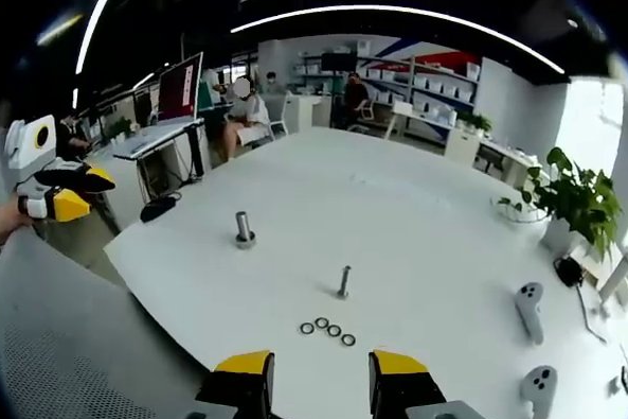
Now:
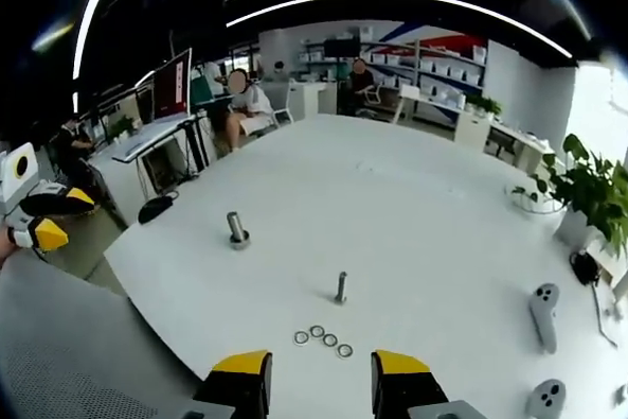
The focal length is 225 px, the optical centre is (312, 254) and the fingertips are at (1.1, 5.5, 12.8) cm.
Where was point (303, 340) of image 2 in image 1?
[309, 330]
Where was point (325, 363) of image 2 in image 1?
[329, 352]
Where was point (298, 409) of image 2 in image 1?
[303, 397]
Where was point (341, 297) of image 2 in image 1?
[343, 292]
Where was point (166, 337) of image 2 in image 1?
[170, 327]
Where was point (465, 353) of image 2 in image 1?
[458, 345]
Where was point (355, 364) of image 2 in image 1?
[357, 353]
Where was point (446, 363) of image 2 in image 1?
[441, 353]
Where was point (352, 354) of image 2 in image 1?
[355, 343]
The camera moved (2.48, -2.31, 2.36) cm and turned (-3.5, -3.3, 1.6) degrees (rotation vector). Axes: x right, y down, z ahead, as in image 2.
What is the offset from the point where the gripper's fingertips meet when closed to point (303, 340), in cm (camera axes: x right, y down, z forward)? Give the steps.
In image 1: (309, 330)
Lens distortion: small
With the camera's turn undone = (309, 330) rotated by (3.5, 3.3, -1.6) degrees = (324, 315)
Disparity in y = 315 - 340 = -25 px
Pixels from centre = 315 - 254 = 61 px
Depth = (focal length * move down - pixels from centre * move ahead) / disparity = (225 * (-2.31) - 61 * 2.36) / (-25) = (-519.75 - 143.96) / (-25) = -663.71 / (-25) = 26.5 cm
Right of the camera ≈ -1.1 cm
Down from the camera ≈ 10.6 cm
From the fingertips = (right, down, depth) - fingertips = (-1.1, 10.6, 26.5) - (1.1, 5.5, 12.8) = (-2.2, 5.1, 13.7) cm
Is that point where the fingertips would close? no
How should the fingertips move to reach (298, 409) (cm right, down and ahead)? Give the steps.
In image 1: (303, 397)
Lens distortion: too large to triangulate
Estimated depth ≈ 20.2 cm
Right of the camera ≈ -1.6 cm
Down from the camera ≈ 16.9 cm
From the fingertips = (right, down, depth) - fingertips = (-1.6, 16.9, 20.2) - (1.1, 5.5, 12.8) = (-2.7, 11.4, 7.4) cm
Is that point where the fingertips would close? no
